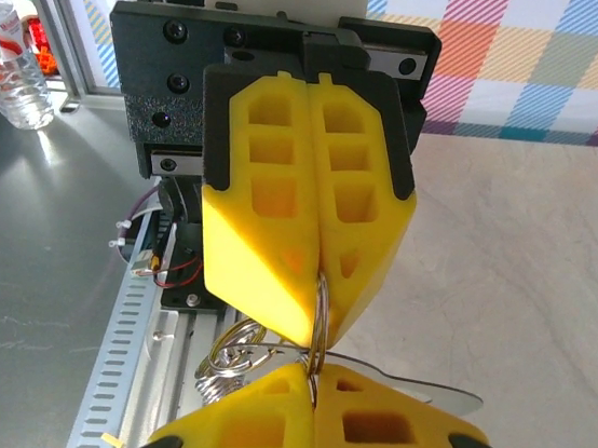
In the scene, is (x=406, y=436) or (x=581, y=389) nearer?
(x=406, y=436)

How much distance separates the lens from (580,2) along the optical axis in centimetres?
60.4

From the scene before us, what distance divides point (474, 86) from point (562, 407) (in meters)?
0.51

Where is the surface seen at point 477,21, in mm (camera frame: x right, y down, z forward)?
(265, -300, 624)

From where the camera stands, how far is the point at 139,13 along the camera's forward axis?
114 millimetres

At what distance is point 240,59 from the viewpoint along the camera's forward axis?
0.12m

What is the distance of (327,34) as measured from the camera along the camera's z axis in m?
0.12

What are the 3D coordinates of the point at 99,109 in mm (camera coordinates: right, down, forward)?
(-315, -181, 678)

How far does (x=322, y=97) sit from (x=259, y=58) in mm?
25

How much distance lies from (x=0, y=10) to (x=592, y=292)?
810mm

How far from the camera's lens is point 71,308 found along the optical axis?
448 mm

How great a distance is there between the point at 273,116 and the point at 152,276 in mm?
413

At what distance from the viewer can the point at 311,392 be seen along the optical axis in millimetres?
77

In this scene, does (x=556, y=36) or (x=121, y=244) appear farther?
(x=556, y=36)

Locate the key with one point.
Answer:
(431, 390)

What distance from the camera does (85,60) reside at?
2.218 ft

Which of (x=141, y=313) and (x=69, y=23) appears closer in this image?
(x=141, y=313)

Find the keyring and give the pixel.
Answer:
(320,318)

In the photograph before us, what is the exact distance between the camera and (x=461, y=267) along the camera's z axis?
525 millimetres
